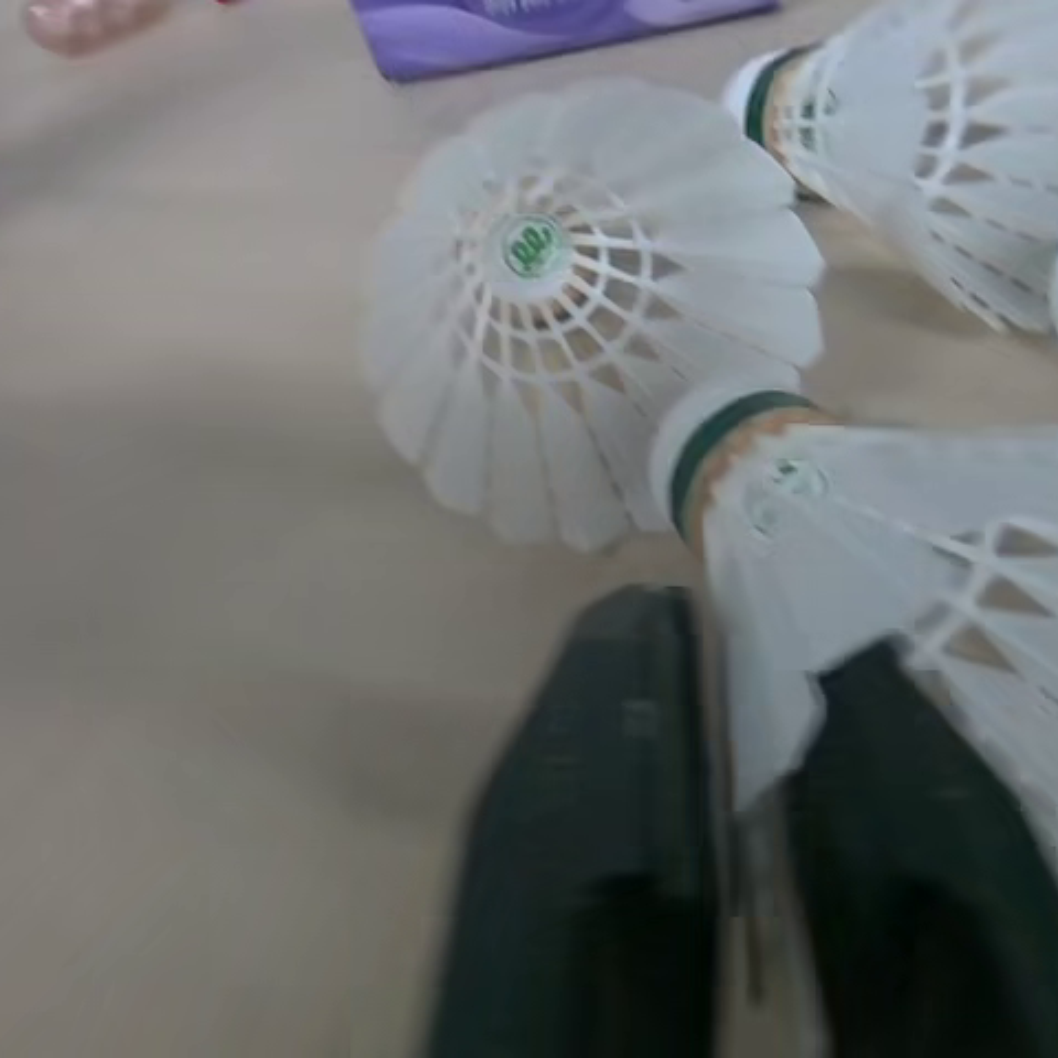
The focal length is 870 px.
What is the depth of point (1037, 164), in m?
0.146
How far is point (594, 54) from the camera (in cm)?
25.3
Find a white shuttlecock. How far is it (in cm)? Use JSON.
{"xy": [600, 252], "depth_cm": 13.5}
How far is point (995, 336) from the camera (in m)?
0.146
